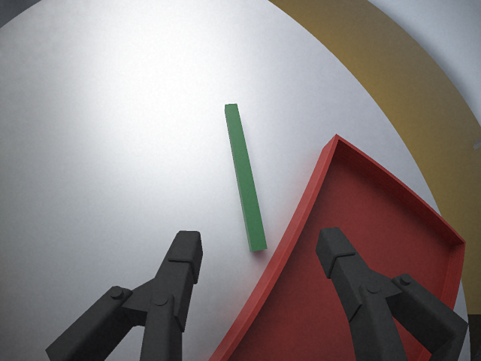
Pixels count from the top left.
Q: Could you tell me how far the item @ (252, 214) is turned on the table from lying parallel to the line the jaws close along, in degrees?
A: 80
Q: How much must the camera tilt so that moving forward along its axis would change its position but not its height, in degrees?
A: 68
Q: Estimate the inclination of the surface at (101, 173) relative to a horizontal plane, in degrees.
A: 0
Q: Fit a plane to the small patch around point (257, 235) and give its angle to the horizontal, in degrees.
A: 0
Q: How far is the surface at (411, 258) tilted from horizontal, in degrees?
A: 0
